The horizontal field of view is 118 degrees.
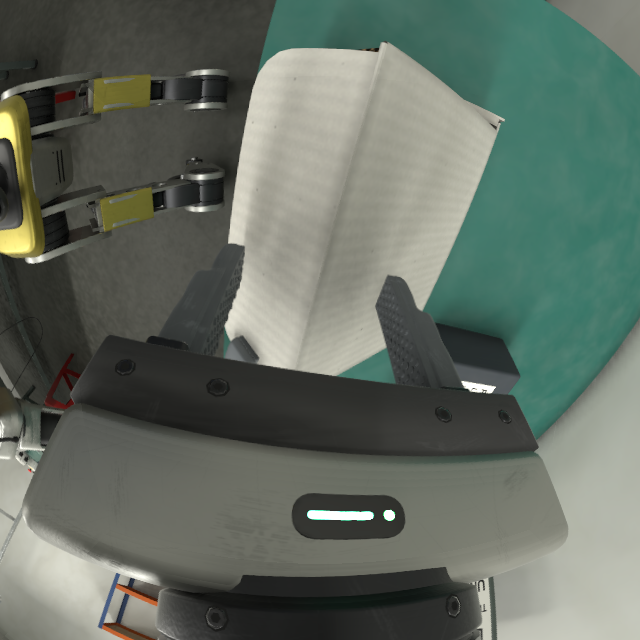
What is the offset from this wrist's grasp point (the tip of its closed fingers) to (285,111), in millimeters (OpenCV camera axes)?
(-12, -72, -34)

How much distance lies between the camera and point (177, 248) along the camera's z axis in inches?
48.77

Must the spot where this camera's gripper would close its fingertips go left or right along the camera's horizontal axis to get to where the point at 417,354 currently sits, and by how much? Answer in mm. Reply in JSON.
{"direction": "right", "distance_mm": 37}

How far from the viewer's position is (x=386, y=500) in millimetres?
46

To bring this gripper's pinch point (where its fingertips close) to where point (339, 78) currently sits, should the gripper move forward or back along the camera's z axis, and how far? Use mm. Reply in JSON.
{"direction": "back", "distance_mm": 56}

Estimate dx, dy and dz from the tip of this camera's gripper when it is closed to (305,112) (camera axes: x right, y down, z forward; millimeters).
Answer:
(-3, -66, -41)

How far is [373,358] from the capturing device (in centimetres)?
41.2

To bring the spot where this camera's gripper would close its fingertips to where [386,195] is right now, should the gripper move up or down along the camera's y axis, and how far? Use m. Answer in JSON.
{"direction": "up", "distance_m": 0.036}

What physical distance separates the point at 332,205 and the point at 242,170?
6.3 centimetres

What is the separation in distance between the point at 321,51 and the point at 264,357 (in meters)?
0.17

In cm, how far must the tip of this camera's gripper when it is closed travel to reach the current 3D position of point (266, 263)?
2.7

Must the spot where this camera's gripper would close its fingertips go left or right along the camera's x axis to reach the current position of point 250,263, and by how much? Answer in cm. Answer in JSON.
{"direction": "left", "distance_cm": 3.5}

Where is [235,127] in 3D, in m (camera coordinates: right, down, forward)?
(-0.301, -0.686, 0.931)

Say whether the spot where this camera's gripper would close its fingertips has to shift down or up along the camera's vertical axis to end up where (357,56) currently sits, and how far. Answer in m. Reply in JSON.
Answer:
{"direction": "up", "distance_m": 0.078}

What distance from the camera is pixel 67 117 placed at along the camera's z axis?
87.6 cm

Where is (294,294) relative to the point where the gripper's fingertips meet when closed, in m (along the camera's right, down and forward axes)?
(-0.010, 0.009, 0.000)

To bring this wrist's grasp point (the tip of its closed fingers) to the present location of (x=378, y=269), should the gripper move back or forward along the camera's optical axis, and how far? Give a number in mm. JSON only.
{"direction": "forward", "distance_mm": 19}

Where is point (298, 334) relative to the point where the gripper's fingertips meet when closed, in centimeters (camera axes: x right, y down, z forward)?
(-0.8, 2.9, 0.9)

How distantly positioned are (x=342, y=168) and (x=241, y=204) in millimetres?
69

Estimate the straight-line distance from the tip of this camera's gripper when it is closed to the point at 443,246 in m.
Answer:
0.12
